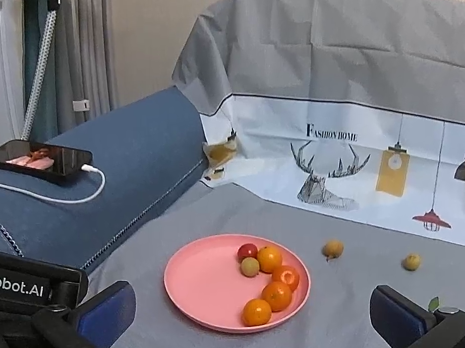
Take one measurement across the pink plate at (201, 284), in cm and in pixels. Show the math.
Real size ≈ 20.0 cm
Opposite edges: (163, 283), (311, 283)
Size in pixels = 311 - 163 = 148 px
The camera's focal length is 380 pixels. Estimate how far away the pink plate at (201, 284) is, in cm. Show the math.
Distance from the camera = focal length * real size / size in pixels = 380 * 20.0 / 148 = 51.4 cm
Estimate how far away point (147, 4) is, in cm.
104.9
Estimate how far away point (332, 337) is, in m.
0.44
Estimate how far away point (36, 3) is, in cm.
83.4
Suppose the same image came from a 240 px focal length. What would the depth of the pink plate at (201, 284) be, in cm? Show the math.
Distance from the camera = focal length * real size / size in pixels = 240 * 20.0 / 148 = 32.4 cm
